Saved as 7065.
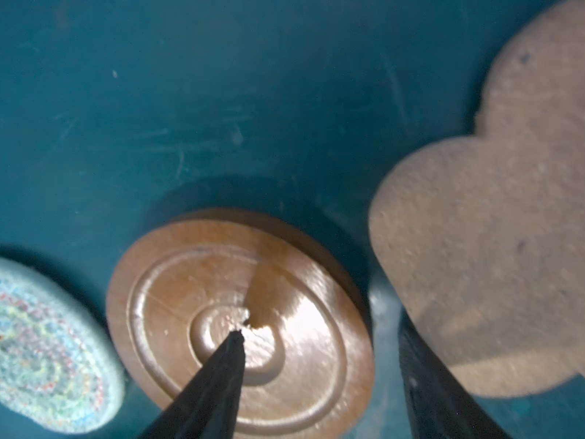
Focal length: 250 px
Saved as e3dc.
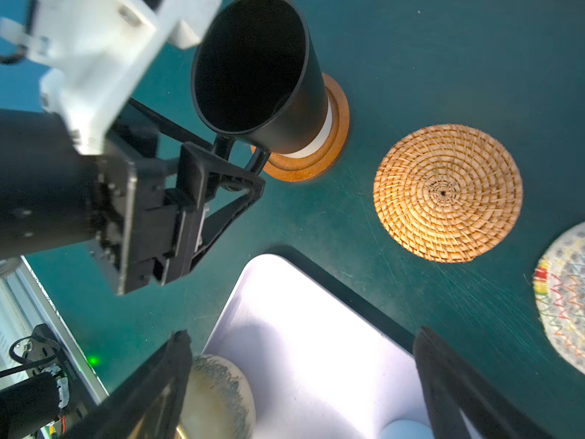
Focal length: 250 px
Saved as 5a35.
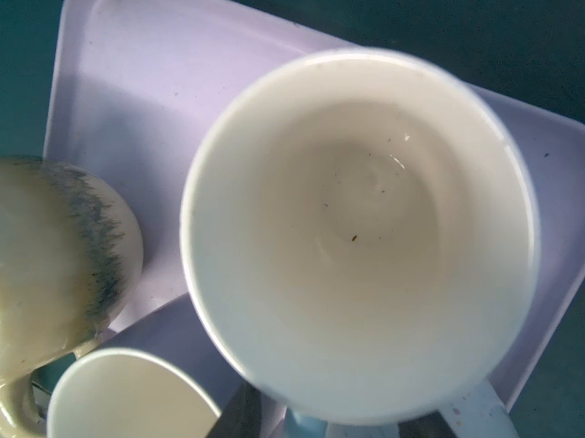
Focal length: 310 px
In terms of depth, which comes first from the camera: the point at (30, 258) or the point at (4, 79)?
the point at (30, 258)

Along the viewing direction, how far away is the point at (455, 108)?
6.0 cm

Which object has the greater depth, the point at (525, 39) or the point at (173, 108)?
the point at (173, 108)

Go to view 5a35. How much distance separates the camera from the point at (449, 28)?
14.5 cm

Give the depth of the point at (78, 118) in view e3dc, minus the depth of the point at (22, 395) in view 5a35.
-7.7 cm

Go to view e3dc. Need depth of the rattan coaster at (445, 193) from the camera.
20.1 cm

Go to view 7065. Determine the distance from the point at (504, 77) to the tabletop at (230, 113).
7.7 cm

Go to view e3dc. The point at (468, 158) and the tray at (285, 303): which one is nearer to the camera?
the point at (468, 158)

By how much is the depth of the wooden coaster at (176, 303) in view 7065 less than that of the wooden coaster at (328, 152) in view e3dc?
13.0 cm

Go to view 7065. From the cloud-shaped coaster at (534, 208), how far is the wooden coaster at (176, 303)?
12.4 cm

